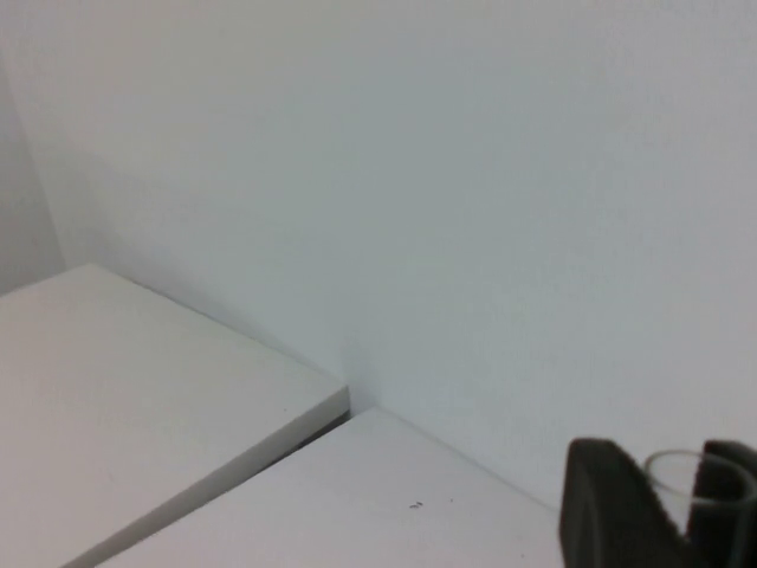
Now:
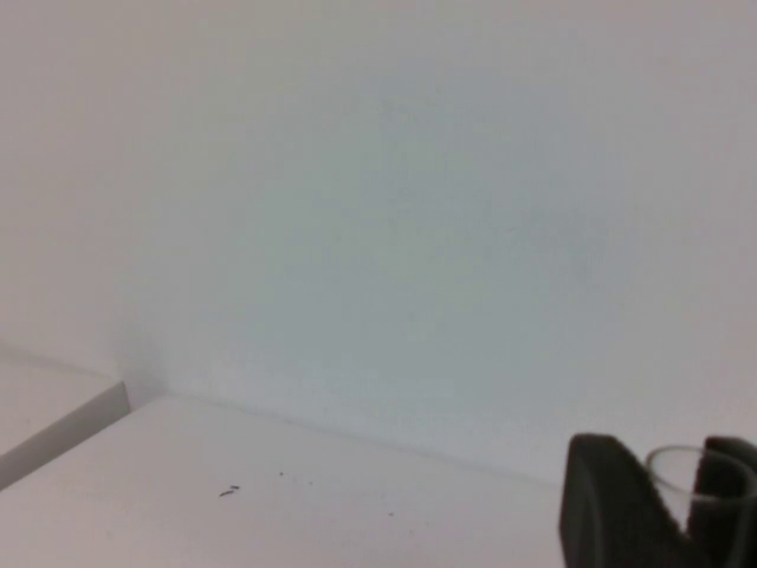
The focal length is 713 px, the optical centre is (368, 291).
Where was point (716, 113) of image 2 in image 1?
out of view
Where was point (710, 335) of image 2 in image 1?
out of view
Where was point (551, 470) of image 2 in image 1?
hidden
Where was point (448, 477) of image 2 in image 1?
hidden
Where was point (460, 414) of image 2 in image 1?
hidden
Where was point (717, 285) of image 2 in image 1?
out of view
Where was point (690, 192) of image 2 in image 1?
out of view
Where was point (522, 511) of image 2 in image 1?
out of view
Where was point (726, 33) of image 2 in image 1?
out of view
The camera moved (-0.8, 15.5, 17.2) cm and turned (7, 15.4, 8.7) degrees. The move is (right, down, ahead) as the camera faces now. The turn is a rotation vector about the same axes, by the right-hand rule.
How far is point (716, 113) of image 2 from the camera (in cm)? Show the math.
Match in image 1: out of view, so can't triangulate
Estimated depth ≈ 34.7 cm
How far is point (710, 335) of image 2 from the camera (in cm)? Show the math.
Match in image 1: out of view, so can't triangulate
Estimated depth ≈ 39.2 cm
